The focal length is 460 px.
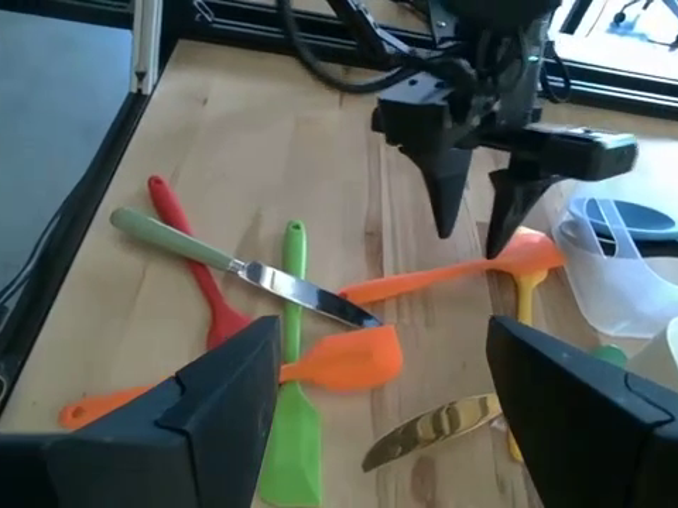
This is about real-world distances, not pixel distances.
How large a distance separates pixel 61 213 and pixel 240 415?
1.122 ft

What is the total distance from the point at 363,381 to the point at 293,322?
2.53 inches

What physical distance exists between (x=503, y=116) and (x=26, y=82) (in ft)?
6.316

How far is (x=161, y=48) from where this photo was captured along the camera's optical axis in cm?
47.6

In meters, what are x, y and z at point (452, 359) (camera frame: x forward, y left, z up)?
(0.328, -0.082, -0.076)

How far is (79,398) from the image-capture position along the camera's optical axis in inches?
10.84

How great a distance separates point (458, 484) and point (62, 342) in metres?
0.264

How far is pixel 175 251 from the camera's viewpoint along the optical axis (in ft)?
1.103

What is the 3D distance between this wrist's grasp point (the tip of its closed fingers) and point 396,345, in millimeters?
208

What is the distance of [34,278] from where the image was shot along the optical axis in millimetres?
311

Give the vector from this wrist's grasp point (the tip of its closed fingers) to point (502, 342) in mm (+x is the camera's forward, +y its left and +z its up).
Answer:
(-13, -22, 0)

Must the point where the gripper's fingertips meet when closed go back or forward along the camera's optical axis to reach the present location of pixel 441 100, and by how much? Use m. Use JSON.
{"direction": "forward", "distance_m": 0.141}

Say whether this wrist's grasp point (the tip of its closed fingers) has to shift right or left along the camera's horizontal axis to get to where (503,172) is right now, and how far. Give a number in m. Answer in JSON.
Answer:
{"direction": "right", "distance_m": 0.091}

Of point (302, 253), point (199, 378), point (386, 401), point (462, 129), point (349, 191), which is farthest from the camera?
point (349, 191)

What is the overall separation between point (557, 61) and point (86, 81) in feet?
5.673

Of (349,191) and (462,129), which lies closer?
(462,129)

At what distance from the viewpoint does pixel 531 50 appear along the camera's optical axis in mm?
268

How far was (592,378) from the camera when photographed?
7.1cm

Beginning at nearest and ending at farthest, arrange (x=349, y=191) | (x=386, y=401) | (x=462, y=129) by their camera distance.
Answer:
(x=462, y=129), (x=386, y=401), (x=349, y=191)

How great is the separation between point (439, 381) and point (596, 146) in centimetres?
17.8

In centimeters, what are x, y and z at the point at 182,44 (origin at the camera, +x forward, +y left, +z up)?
(50.9, 17.3, 23.3)

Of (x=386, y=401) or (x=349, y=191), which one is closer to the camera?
(x=386, y=401)

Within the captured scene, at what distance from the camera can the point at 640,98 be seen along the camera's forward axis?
1.850ft

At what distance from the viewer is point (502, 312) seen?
0.359m

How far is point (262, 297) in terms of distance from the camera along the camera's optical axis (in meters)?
0.335

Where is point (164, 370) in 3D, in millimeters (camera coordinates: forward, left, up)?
(293, 111, -74)

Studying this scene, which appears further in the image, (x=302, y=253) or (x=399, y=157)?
(x=399, y=157)
